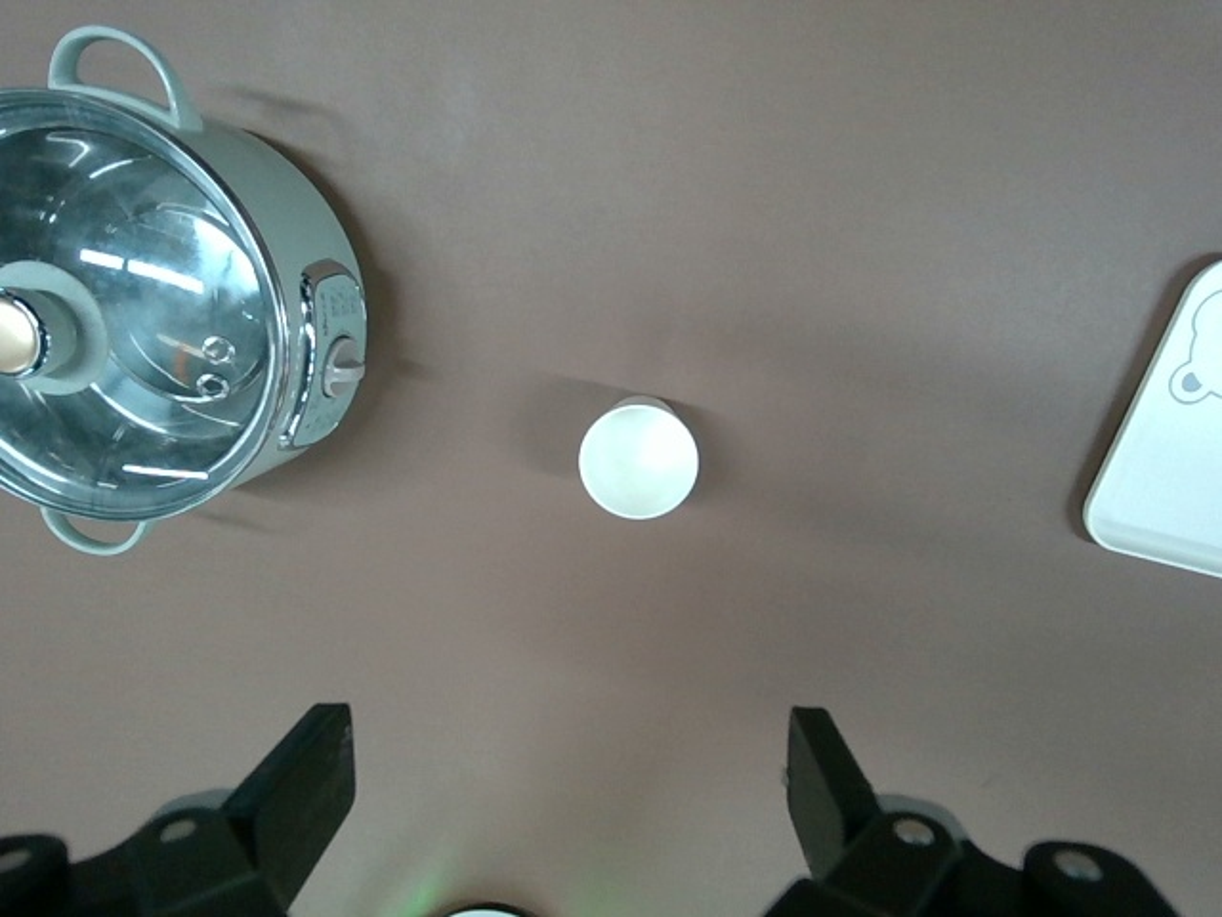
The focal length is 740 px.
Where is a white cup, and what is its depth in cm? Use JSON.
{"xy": [638, 459], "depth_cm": 48.5}
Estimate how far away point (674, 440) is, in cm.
47.8
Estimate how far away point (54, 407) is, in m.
0.476
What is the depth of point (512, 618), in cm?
61.0
